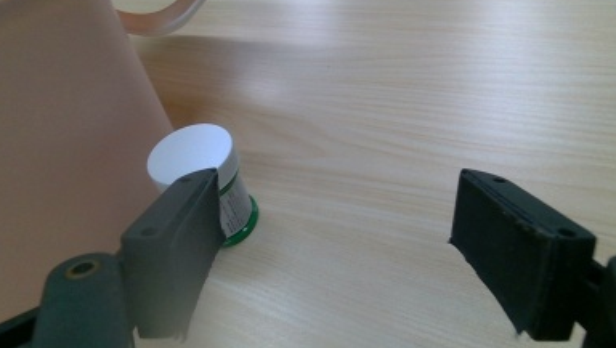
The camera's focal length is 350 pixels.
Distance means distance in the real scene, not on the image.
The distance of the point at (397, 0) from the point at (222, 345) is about 13.7 in.
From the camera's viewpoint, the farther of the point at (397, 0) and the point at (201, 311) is the point at (397, 0).
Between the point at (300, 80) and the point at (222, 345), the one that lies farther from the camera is the point at (300, 80).
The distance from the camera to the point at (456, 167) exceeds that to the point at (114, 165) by 1.1 in.
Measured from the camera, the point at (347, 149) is 8.7 in away.
